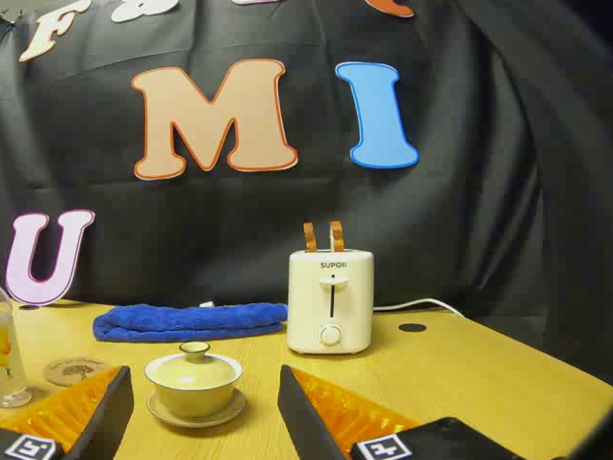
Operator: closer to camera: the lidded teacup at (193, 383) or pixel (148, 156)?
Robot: lidded teacup at (193, 383)
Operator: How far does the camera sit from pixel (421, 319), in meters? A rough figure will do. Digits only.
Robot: 0.61
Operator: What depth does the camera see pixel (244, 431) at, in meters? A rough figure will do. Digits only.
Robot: 0.22
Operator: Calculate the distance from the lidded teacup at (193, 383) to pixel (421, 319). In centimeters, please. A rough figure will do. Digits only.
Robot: 53
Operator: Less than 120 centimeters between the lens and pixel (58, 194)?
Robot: yes
